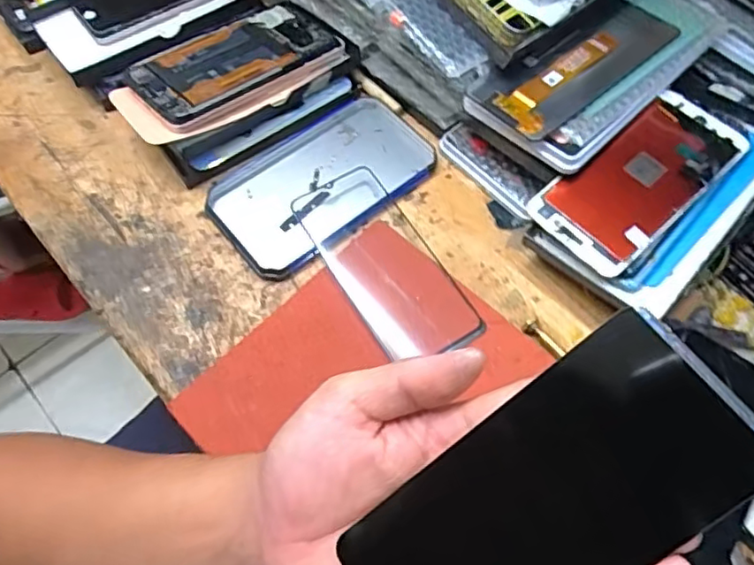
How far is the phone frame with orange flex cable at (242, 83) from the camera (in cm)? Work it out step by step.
Edge pixels: (122, 116), (330, 31)
Real size ~ 18.3 cm
Apparent size = sqrt((330 - 122)**2 + (116 - 31)**2) = 225 px
Focal length ~ 620 px
Distance = focal length * real size / apparent size = 620 * 18.3 / 225 = 50.4 cm
